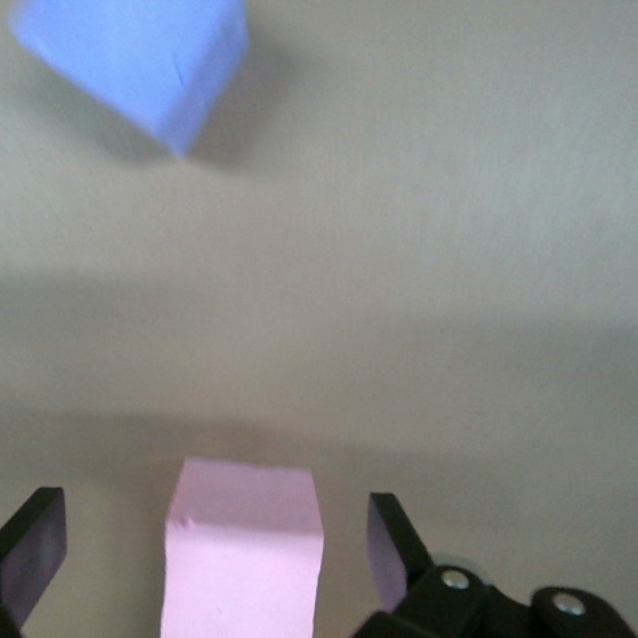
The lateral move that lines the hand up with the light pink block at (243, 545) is 8 mm right.
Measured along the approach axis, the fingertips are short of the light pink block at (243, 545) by 33 mm.
